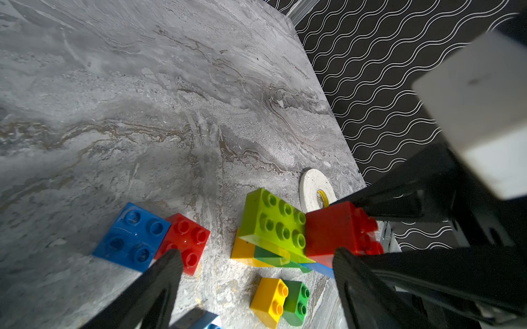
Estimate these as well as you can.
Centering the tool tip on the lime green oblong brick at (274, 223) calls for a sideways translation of 0.010 m to the right.
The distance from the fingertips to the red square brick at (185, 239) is 0.072 m.
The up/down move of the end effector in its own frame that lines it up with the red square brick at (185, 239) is 0.027 m down.
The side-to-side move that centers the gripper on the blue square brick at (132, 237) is 0.081 m to the left.
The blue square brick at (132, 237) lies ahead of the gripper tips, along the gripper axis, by 0.021 m.
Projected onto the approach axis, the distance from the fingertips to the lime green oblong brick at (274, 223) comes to 0.032 m.
